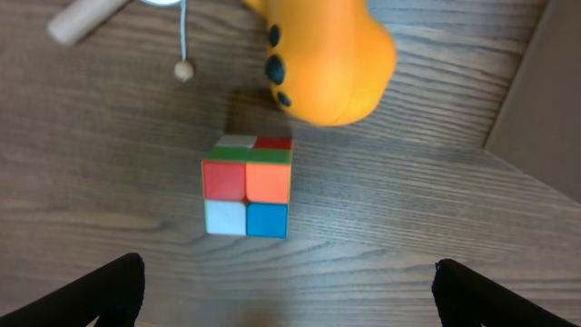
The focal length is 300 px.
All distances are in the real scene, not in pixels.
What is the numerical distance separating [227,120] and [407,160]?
0.428 feet

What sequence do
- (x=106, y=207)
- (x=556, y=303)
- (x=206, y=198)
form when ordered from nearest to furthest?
(x=206, y=198) < (x=106, y=207) < (x=556, y=303)

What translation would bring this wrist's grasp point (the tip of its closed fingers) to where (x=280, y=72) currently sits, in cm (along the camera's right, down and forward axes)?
(-0.4, -7.6, 4.0)

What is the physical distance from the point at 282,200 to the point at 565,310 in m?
0.280

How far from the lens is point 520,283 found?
9.75 inches

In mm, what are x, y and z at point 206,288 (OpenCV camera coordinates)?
(-76, 110, 261)

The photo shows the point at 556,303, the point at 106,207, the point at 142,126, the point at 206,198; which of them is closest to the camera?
the point at 206,198

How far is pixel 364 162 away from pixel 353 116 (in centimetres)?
7.1

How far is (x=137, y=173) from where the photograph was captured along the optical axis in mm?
222

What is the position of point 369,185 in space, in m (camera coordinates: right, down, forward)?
(0.057, 0.016, 0.219)

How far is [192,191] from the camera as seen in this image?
226 millimetres

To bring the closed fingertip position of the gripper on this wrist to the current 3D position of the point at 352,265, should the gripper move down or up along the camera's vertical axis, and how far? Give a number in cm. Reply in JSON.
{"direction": "down", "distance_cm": 5.1}

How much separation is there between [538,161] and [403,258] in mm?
123

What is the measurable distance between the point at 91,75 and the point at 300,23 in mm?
155

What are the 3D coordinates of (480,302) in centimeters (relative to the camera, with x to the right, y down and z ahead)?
(4.7, 3.4, 7.3)

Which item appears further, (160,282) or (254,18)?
(160,282)

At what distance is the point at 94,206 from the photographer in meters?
0.234

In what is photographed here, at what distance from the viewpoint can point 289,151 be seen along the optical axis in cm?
18.0

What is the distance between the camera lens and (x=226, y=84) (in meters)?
0.196

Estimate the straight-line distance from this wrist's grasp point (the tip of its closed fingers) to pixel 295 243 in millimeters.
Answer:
149

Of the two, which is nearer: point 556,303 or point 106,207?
point 106,207

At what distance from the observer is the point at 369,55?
0.133m

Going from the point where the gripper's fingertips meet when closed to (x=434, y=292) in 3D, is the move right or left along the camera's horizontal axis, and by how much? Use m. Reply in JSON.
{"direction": "right", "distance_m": 0.048}

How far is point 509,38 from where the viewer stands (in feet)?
0.588

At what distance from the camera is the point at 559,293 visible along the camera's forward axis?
0.250 m

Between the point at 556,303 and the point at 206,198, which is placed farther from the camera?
the point at 556,303

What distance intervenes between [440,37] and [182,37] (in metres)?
0.159
